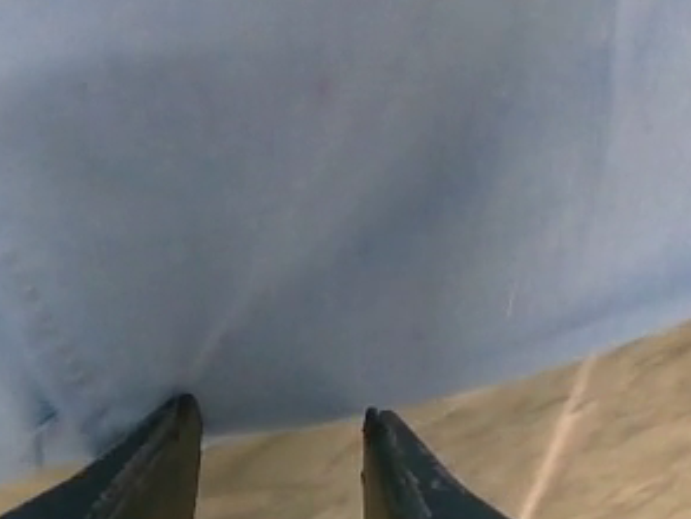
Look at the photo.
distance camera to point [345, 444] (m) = 0.17
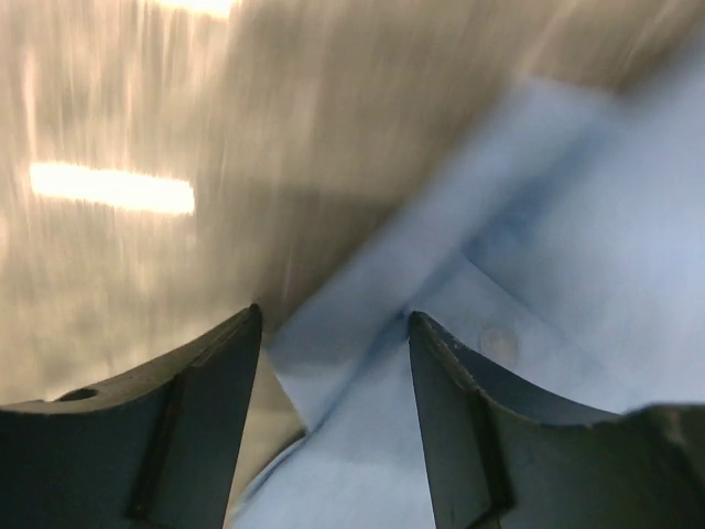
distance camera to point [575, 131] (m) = 0.13
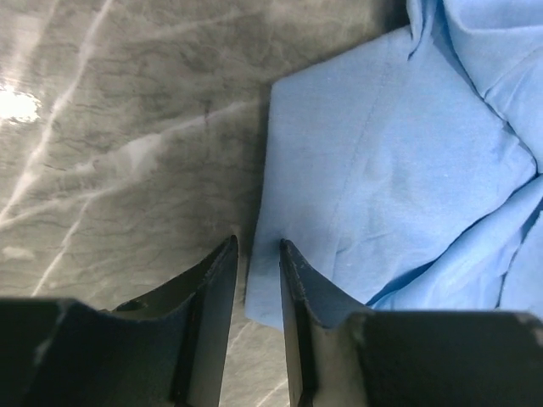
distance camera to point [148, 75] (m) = 0.10
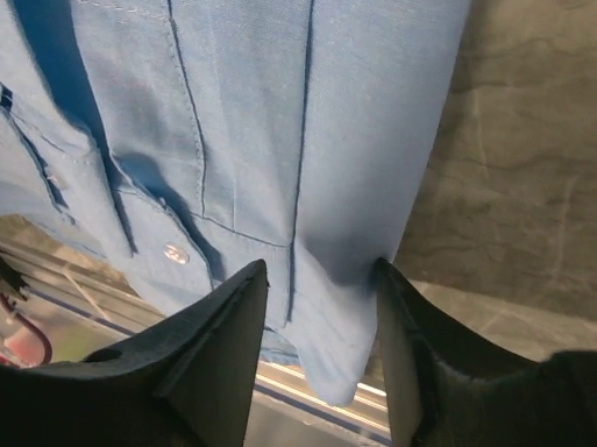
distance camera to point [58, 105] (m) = 0.15
